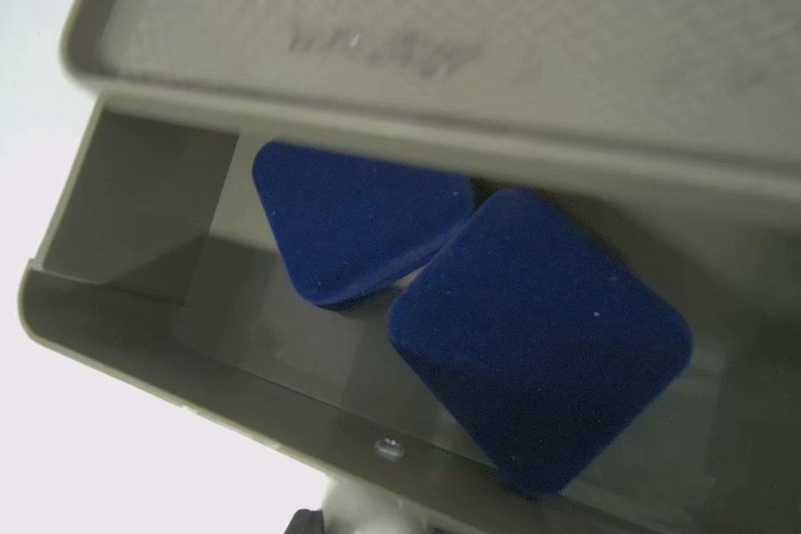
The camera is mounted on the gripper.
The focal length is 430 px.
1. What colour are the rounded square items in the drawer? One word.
Blue
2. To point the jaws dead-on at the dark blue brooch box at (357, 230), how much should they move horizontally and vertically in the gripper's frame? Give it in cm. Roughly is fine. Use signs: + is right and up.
(0, 4)
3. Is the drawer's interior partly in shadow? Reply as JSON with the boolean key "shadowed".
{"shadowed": true}
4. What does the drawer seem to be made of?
The drawer seems to be made of plastic.
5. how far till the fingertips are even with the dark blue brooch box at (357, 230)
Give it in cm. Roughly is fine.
6
